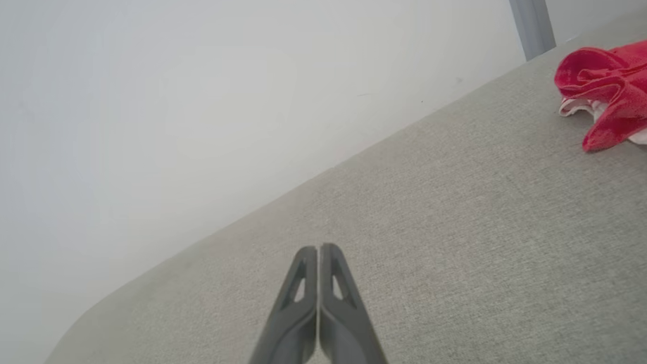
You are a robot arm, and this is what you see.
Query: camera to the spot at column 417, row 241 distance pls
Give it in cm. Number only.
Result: 26.9
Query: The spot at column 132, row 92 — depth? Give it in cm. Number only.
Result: 55.2
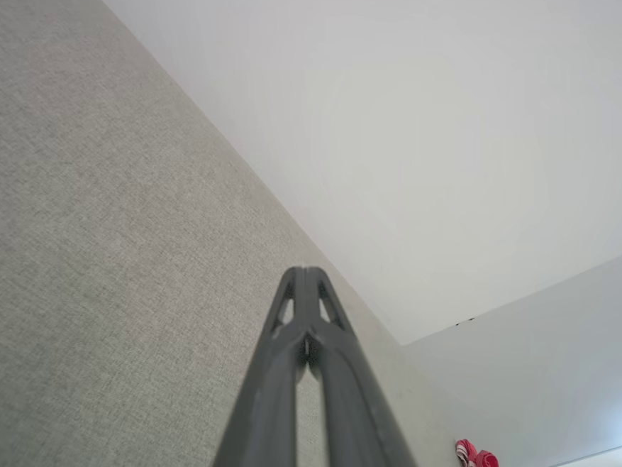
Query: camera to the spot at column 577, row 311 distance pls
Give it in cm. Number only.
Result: 81.4
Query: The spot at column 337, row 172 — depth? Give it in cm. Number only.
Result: 61.9
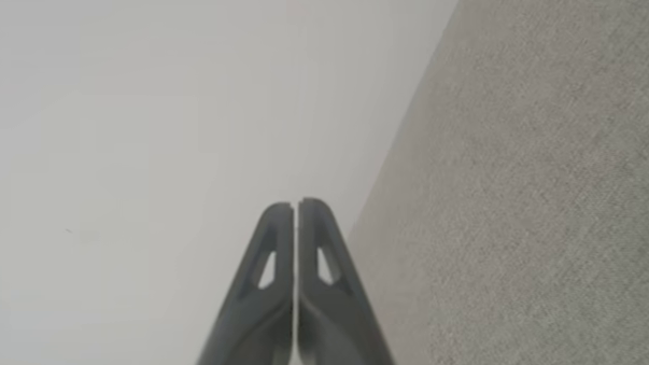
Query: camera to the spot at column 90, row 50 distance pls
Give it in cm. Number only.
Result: 53.6
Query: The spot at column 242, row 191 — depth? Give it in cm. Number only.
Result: 67.3
